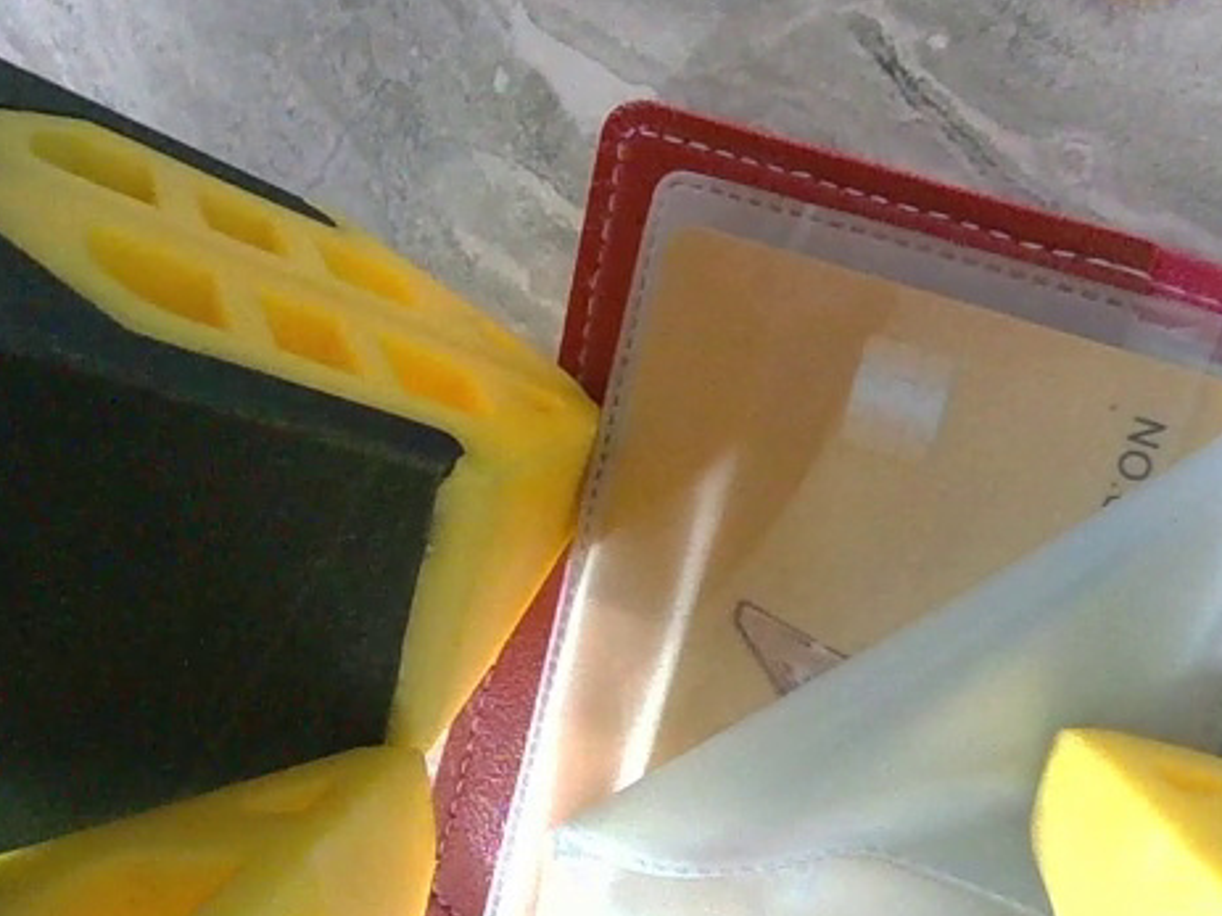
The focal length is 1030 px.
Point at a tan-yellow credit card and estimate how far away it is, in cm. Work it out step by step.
Location: (845, 447)
Edges: (755, 244), (954, 596)
Apparent size = √((954 − 755)² + (596 − 244)²) = 404 px
True size ≈ 3.8 cm
Distance = focal length × true size / apparent size = 1030 × 3.8 / 404 = 9.7 cm
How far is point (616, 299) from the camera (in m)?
0.11
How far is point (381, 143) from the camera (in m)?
0.13
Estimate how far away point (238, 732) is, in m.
0.08
